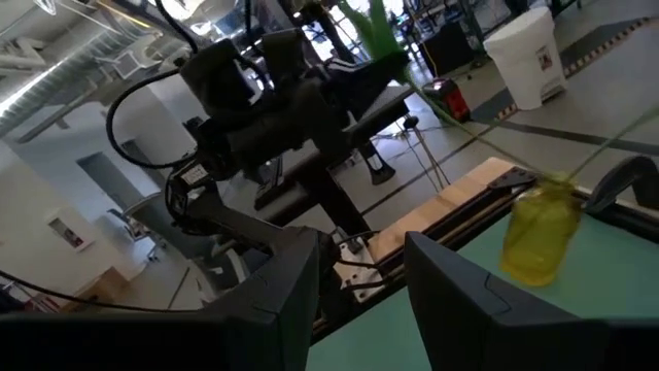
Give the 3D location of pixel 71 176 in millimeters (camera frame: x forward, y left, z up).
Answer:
(4785, 3785, 151)

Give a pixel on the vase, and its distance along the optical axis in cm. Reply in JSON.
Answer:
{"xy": [538, 232], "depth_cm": 36.3}

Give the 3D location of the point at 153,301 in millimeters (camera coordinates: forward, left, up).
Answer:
(3802, 2053, -1310)

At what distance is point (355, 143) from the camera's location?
96.3cm

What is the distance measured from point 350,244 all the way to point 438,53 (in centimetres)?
439.5

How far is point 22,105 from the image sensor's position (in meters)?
3.930

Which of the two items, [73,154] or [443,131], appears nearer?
[443,131]

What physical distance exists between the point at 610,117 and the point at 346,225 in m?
1.932

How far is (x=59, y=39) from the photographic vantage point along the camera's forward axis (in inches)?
147.12

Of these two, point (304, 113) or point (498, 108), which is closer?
point (304, 113)

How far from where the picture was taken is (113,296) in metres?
4.835

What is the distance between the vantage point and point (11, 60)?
3.363m

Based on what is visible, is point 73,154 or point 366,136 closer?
point 366,136

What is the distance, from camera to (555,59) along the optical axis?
2.451m

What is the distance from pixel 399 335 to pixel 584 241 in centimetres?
25.7

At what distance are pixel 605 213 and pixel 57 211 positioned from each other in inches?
235.67

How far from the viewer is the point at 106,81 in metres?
4.672

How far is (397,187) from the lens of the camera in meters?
2.763
